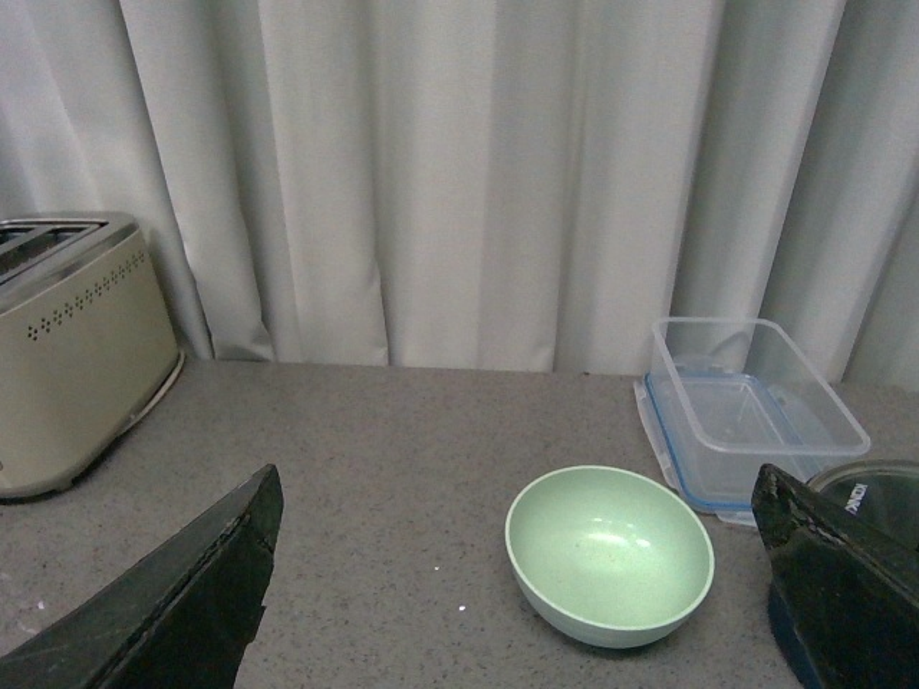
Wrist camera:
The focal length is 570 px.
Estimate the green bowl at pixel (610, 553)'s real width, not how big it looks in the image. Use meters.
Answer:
Close to 0.133m.
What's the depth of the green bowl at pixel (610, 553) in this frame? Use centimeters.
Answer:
About 42.8cm from the camera.
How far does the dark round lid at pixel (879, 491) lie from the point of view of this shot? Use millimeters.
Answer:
About 391mm.
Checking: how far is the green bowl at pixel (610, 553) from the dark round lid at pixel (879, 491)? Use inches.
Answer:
Estimated: 7.4in.
